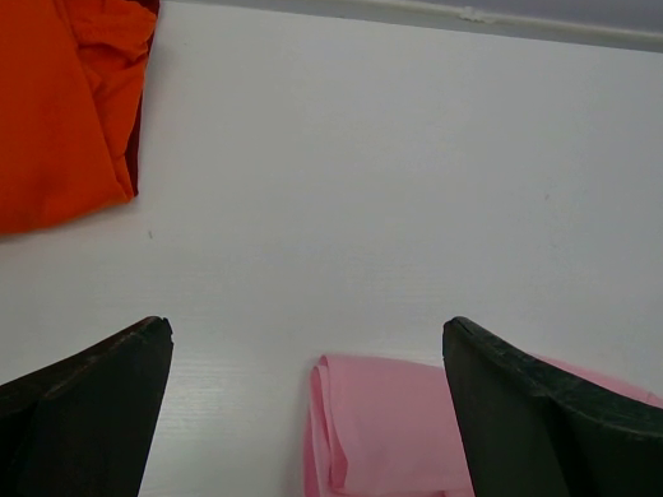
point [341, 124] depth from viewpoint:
18.5 inches
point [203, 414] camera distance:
14.2 inches
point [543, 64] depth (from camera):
21.3 inches
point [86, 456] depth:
3.7 inches
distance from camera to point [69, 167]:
14.6 inches
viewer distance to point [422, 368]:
15.3 inches
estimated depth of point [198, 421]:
14.1 inches
